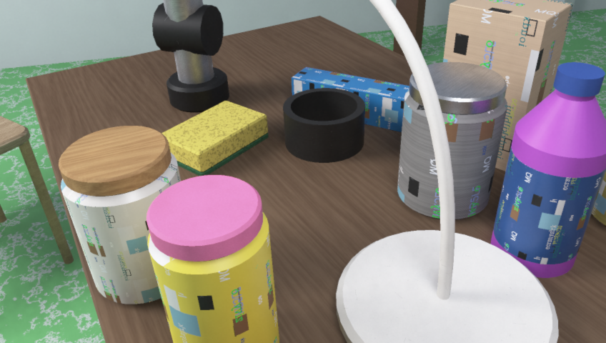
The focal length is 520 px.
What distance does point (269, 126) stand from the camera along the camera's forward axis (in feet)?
2.160

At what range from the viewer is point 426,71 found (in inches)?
12.28

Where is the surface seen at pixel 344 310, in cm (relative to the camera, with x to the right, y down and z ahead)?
(3.0, 10.2, 38.5)

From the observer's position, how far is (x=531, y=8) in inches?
19.37

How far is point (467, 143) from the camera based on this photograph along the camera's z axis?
0.440 meters

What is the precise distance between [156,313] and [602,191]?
1.302ft

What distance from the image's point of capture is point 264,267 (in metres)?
0.313

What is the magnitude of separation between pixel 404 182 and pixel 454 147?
0.071m

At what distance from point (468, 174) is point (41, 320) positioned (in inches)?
53.68

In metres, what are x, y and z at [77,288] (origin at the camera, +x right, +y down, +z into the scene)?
(-0.658, 0.341, 1.530)

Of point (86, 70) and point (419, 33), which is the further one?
point (419, 33)

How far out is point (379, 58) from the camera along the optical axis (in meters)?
0.834

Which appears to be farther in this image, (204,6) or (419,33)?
(419,33)

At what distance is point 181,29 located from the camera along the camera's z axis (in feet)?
2.111

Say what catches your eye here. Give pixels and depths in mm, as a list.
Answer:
- sponge (216, 137): 577 mm
- jar (117, 205): 360 mm
- bottle (554, 174): 376 mm

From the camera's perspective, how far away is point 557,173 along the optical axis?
0.375 meters

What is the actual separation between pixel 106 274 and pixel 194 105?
334 mm

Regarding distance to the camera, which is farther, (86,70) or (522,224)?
(86,70)
